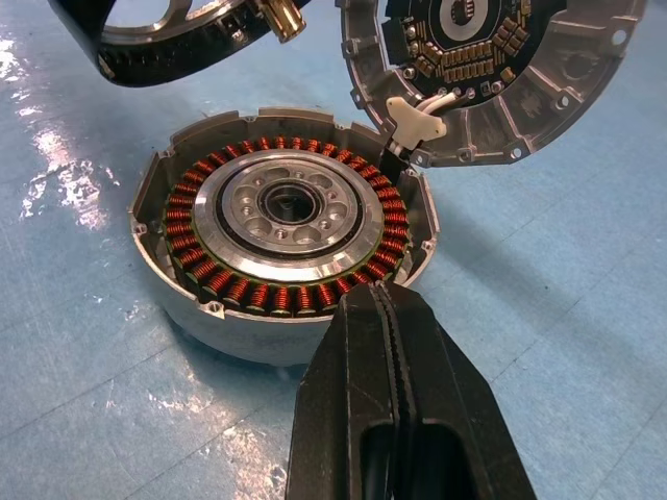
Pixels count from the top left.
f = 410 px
Please report the distance between the lens and point [310, 200]. Measure in inches. Just the number. 5.6
Need to know if point [337, 275] is further from the camera than the housing at [282, 219]. (yes/no) No.
closer one? point [379, 330] / point [442, 70] point [379, 330]
Give me the depth of point [230, 268]. Measure in inches. Just the number. 4.9
Can you tell how far point [409, 18] is from the camera? Measure in inches. Just the number. 5.4
From the housing at [282, 219], how far is point [442, 70]? Measure in inches. Just the number. 2.8
please estimate depth for point [190, 381]
Measure in inches. Just the number. 5.0
Roughly how far is point [409, 18] from point [337, 275] in the actual scene? Measure in inches. Just the number. 3.6
